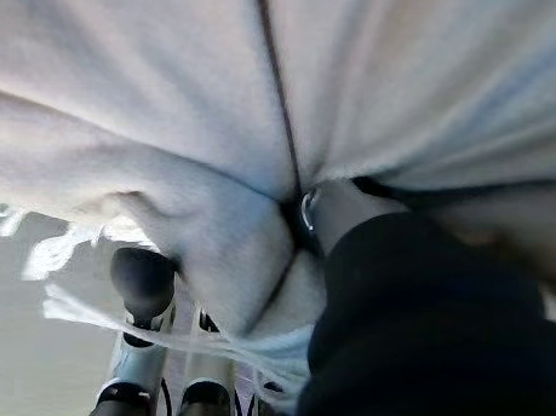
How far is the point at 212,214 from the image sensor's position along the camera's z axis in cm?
9.1

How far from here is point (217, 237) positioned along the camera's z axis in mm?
91

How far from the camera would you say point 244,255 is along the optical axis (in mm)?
91

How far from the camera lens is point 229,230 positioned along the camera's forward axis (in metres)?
0.09
